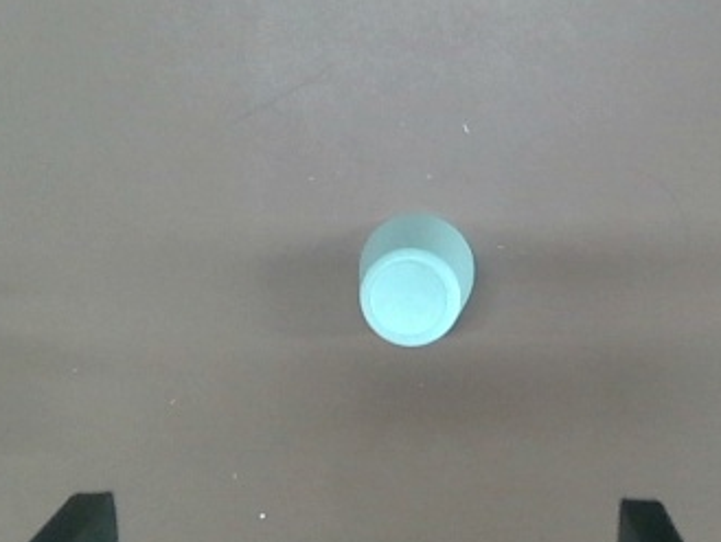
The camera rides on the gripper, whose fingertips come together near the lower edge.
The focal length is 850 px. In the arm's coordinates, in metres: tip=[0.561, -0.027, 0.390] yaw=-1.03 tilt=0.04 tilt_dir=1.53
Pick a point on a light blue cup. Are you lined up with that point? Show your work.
Light blue cup: at (415, 262)
Where the gripper would land: (428, 265)
Gap right in the picture ≈ -0.007 m
Gap up in the picture ≈ 0.002 m
Picture right, in the arm's axes = (cos(yaw), sin(yaw)) = (cos(-1.03), sin(-1.03)) = (0.515, -0.857)
Picture up, in the arm's axes = (-sin(yaw), cos(yaw)) = (0.857, 0.515)
Move = gap right * picture right + gap up * picture up = -0.007 * (0.515, -0.857) + 0.002 * (0.857, 0.515) = (-0.002, 0.007) m
New position = tip + move = (0.561, -0.027) + (-0.002, 0.007) = (0.559, -0.020) m
Length of the move = sqrt((-0.002)^2 + 0.007^2) = 0.007 m
Lined up (within 0.02 m)? 0.007 < 0.02, so yes
